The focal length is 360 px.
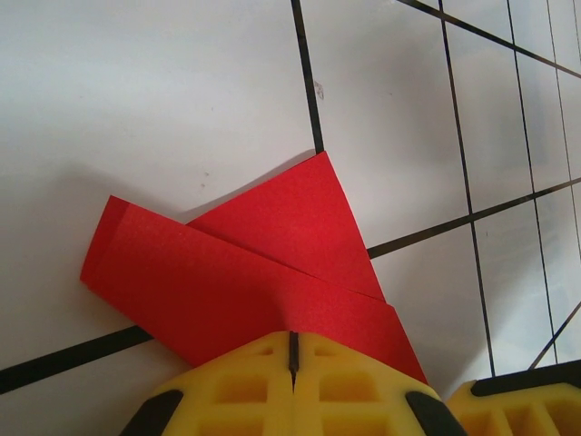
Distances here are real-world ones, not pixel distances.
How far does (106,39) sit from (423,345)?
144 mm

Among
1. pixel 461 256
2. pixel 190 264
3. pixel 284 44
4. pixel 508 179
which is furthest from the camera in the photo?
pixel 508 179

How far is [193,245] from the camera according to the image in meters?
0.080

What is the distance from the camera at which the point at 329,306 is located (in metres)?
0.106

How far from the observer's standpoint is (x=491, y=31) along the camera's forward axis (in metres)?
0.214

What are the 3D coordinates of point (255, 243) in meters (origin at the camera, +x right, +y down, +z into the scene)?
(-0.009, 0.006, 0.093)

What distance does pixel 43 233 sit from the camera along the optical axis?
0.215ft

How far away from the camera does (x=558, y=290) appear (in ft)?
0.862

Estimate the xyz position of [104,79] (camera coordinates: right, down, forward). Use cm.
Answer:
(-3.8, -2.9, 7.4)

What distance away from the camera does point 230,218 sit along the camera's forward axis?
0.089m

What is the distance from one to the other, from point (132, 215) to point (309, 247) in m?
0.050

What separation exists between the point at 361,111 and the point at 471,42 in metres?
0.115

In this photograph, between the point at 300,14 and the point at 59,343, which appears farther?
the point at 300,14

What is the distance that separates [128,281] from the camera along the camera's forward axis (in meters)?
0.071

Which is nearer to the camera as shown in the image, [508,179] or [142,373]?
[142,373]

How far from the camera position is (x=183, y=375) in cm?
7.0

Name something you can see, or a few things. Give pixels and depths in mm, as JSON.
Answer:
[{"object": "paper", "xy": [273, 263], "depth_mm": 94}]

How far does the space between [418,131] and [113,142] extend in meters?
0.122
